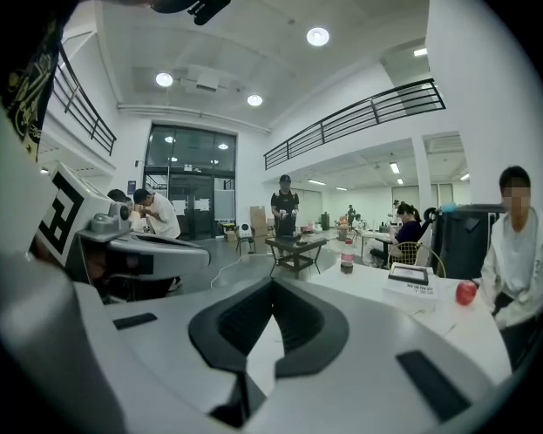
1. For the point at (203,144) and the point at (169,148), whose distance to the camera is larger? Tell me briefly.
I'd go with the point at (203,144).
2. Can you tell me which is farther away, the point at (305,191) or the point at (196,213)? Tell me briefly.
Farther: the point at (305,191)
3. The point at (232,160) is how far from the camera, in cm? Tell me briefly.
The depth is 519 cm.
